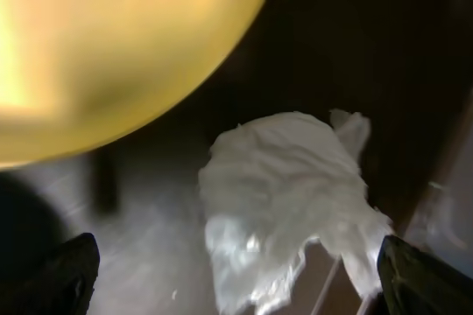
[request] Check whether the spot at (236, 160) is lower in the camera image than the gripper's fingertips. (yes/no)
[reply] no
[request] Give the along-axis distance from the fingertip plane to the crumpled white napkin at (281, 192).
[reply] about 11 millimeters
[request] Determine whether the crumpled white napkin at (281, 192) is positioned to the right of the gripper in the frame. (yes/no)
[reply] yes
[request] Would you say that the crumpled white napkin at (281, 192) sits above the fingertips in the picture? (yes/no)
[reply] yes
